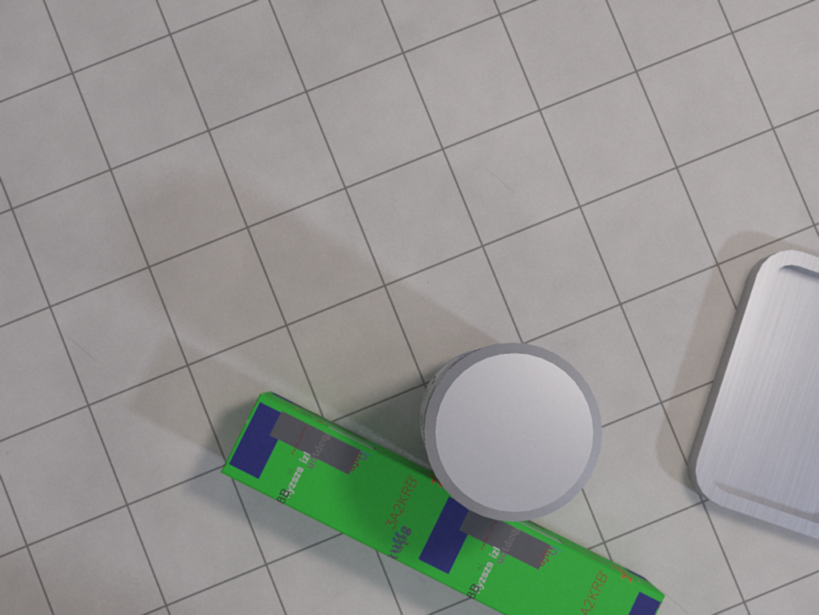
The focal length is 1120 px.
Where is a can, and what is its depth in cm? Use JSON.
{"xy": [511, 431], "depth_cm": 41.1}
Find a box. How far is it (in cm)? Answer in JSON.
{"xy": [425, 519], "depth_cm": 48.6}
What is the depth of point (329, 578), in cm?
52.8
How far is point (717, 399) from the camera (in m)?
0.518
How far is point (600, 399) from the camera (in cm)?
53.3
